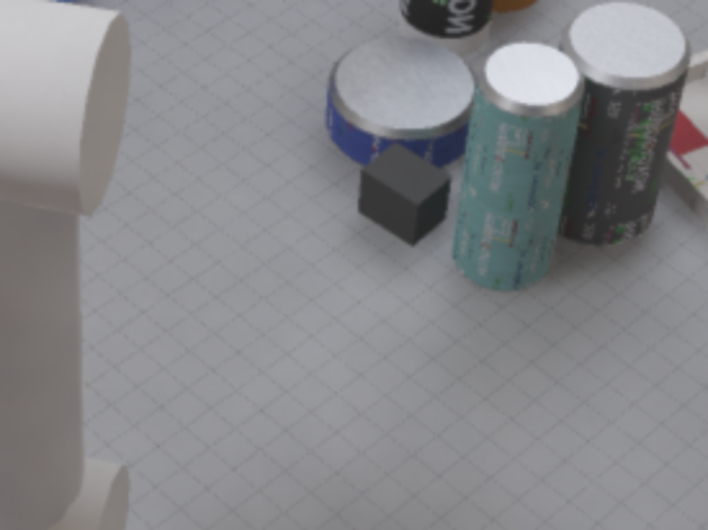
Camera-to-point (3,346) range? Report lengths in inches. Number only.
30

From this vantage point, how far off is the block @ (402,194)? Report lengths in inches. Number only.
44

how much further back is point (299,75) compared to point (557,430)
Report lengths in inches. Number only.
7

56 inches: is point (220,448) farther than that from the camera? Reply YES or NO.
NO

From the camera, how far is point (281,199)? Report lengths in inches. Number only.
45

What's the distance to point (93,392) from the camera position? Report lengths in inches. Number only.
41

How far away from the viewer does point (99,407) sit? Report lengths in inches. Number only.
41

